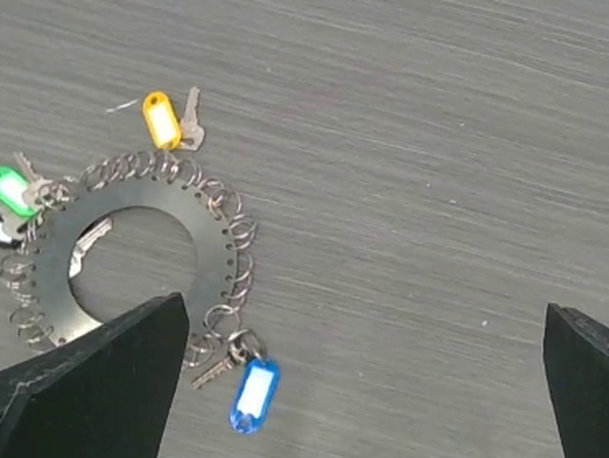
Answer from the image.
1. Please report the distance between the lens and the point at 410,348. Answer in inches.
16.9
2. From the point at 367,137, how far is the point at 224,30, in inches?
5.7
3. I'd like the distance from the camera to the point at 506,175. Answer in inches.
18.5
4. camera to the point at 367,137 distance pls
Answer in inches.
19.1
